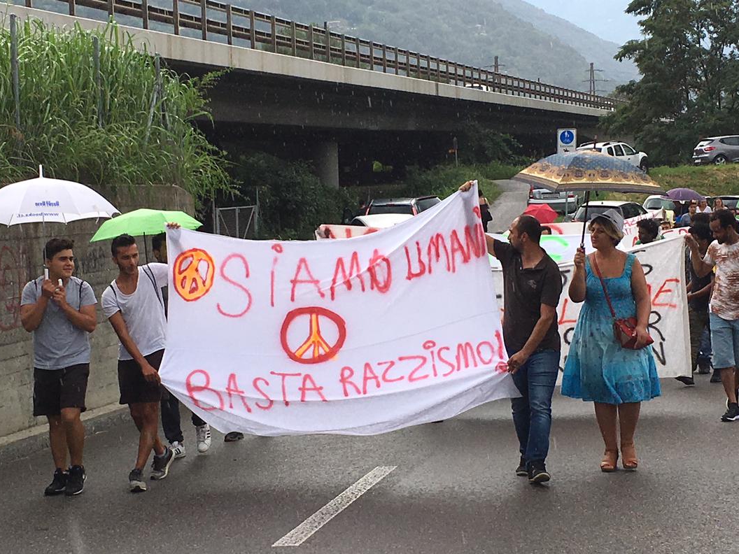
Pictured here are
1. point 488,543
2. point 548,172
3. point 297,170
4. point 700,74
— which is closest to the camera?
point 488,543

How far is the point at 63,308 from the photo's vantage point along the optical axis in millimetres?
6746

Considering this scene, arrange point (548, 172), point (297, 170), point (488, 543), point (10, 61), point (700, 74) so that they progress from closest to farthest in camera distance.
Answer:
point (488, 543)
point (548, 172)
point (10, 61)
point (297, 170)
point (700, 74)

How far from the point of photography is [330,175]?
43.2m

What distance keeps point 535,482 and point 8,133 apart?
19.8 ft

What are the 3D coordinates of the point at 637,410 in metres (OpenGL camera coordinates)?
(1.79, -0.89, -7.02)

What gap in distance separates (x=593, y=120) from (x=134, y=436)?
224 feet

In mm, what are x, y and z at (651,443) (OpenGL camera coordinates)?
(2121, -1254, -7896)

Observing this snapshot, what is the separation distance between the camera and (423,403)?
7080 mm

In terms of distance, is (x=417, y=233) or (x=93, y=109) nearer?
(x=417, y=233)

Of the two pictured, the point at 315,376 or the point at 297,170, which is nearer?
the point at 315,376

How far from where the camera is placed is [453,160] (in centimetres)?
5568

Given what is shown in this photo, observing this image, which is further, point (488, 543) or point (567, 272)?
point (567, 272)

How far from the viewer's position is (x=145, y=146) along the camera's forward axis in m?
11.8

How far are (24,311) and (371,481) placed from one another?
2.54 m

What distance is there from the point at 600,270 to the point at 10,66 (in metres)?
6.29

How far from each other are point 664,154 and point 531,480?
2090 inches

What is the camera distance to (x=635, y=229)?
15876 millimetres

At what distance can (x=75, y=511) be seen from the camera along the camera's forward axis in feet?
21.7

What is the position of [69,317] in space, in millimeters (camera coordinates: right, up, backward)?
(-1949, -266, -6809)

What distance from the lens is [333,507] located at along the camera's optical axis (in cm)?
644

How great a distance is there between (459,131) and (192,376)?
4788cm

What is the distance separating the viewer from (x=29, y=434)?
8.85m
